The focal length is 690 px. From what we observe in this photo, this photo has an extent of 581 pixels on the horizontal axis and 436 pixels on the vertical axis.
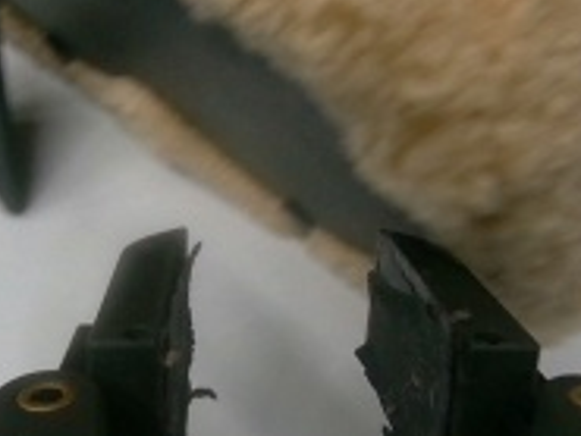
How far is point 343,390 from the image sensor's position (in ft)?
0.528

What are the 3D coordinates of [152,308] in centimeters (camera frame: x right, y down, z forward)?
(-1.6, 1.1, 7.8)

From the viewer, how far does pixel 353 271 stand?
173 millimetres

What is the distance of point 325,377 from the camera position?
163mm

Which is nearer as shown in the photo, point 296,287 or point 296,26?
point 296,26

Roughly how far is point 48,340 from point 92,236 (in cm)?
3.2

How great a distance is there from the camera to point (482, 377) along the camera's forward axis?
0.073 metres

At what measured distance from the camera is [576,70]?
0.071 meters

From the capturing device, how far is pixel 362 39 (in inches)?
2.59

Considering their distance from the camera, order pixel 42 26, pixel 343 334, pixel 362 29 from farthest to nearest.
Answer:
pixel 42 26
pixel 343 334
pixel 362 29

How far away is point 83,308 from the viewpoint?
171 mm

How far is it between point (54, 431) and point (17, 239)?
0.132m

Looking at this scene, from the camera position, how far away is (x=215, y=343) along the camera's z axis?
16.7 cm

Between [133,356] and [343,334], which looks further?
[343,334]

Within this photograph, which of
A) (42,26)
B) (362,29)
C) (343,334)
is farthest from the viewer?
(42,26)

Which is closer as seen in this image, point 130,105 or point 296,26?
point 296,26

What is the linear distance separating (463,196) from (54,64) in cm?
17.4

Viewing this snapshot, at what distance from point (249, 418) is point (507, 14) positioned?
0.115 meters

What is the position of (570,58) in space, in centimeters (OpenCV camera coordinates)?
(2.7, -1.5, 7.0)

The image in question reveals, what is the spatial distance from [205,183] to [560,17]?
0.132 m

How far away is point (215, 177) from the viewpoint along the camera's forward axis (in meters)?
0.186

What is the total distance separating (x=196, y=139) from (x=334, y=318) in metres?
0.060

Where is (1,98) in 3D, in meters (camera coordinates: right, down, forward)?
(-0.073, -0.030, 0.166)
